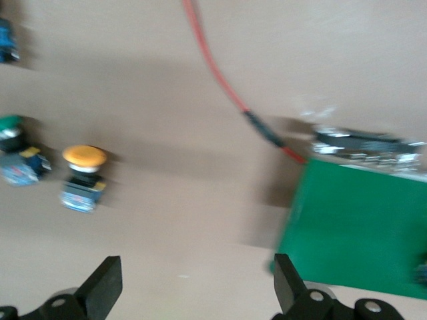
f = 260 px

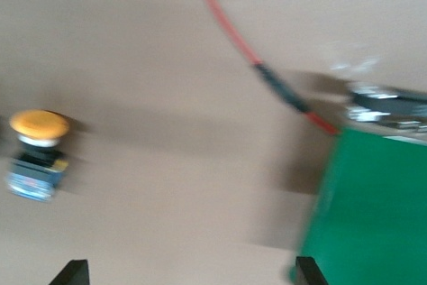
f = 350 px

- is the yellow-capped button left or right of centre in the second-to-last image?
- left
